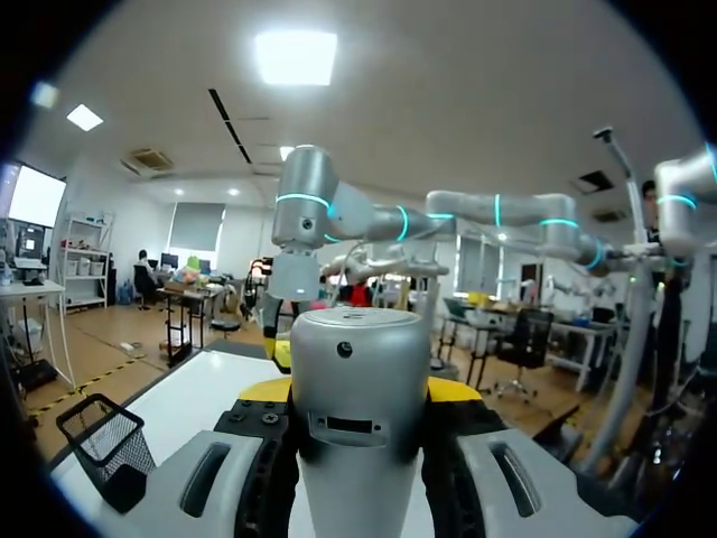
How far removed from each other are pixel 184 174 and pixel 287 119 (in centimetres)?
271.5

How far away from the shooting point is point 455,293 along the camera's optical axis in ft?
15.710

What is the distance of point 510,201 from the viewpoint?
0.579 m

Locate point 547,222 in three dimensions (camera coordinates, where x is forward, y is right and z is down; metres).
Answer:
(0.509, 0.514, -0.155)

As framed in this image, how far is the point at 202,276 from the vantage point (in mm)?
1948

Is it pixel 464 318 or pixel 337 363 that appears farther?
pixel 464 318

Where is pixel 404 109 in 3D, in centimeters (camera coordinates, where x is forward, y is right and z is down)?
(184.7, 39.2, -162.2)

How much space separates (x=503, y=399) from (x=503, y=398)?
0.032 m

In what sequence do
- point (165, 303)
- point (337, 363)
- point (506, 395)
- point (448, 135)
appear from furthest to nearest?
point (165, 303)
point (448, 135)
point (506, 395)
point (337, 363)

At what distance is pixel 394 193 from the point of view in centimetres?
410.6

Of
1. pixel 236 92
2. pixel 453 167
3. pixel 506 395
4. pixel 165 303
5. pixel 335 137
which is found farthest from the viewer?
pixel 165 303

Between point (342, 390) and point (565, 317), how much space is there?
4.221 metres

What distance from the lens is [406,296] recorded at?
14.253 ft

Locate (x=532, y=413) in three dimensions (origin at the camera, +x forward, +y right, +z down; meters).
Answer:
(1.468, 1.510, 1.215)

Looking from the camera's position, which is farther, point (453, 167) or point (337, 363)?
point (453, 167)

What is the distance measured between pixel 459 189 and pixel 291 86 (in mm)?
2976

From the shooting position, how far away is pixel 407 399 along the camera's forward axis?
0.235ft

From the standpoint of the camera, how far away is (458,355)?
3185 millimetres

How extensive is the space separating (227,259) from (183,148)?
8.024 ft

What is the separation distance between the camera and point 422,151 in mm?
2605

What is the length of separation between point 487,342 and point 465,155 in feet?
7.215

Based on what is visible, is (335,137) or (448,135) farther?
(335,137)

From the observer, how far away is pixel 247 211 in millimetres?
4348
